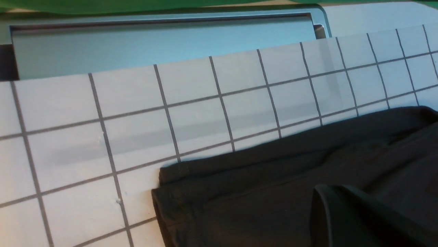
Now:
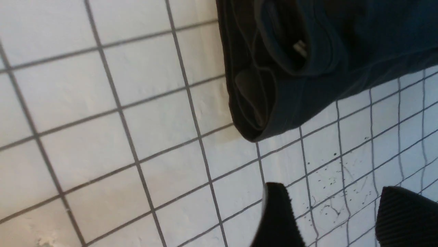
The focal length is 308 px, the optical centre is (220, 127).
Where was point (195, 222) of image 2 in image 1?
out of view
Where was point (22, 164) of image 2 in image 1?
out of view
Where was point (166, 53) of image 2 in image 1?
out of view
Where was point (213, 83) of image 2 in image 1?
out of view
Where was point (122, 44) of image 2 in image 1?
out of view
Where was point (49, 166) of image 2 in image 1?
out of view
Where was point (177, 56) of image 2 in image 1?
out of view
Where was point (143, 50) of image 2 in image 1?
out of view
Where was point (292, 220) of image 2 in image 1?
on the gripper
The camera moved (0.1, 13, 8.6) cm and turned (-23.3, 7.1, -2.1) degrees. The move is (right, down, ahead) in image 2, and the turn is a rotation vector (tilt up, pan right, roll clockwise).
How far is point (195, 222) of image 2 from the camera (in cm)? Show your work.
In image 1: out of view, so can't triangulate
Estimated depth ~ 23.2 cm
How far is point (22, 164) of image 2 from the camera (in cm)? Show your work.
In image 1: out of view, so can't triangulate
Estimated depth ~ 16.7 cm
